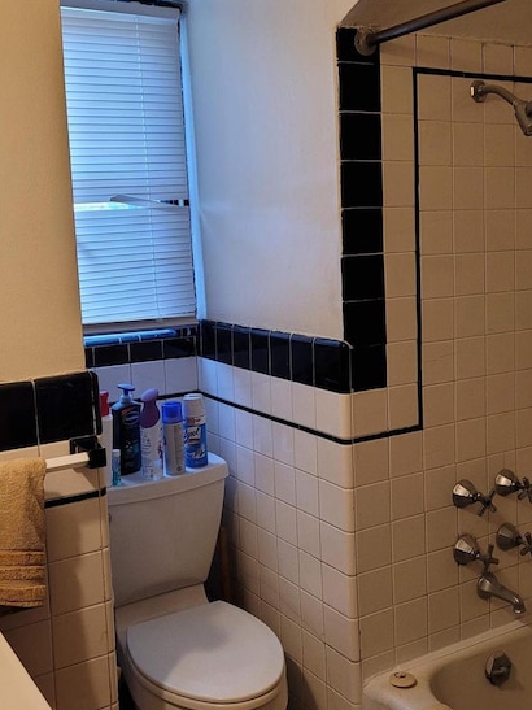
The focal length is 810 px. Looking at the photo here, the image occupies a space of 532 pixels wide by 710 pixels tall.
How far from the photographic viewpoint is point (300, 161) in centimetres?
205

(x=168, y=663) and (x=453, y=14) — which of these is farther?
(x=168, y=663)

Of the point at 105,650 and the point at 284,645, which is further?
the point at 284,645

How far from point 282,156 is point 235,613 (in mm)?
1240

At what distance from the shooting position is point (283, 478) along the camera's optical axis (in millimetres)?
2245

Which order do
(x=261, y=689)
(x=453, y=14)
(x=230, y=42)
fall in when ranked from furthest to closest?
(x=230, y=42) → (x=261, y=689) → (x=453, y=14)

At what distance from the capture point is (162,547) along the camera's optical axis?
2.29 m

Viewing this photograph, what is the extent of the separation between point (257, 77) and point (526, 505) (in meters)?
1.40

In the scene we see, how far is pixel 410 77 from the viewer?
197cm

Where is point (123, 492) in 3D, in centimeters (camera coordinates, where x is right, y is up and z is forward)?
(-38, -37, 220)

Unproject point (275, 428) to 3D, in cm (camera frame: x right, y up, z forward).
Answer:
(3, -20, 225)

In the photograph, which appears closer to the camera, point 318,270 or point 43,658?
point 43,658

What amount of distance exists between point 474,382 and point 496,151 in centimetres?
61

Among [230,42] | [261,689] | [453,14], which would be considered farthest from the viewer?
[230,42]

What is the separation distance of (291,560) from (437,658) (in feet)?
1.50

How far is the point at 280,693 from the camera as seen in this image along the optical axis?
1994 millimetres

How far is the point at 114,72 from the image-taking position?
8.06 ft

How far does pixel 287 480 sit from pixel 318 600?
0.32 meters

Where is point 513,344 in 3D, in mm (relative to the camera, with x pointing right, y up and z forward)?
(677, 29, 2212)

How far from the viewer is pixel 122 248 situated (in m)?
2.53

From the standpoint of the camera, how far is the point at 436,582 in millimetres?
2143

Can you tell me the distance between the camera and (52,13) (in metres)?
1.60

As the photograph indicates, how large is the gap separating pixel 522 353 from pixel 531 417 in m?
0.19
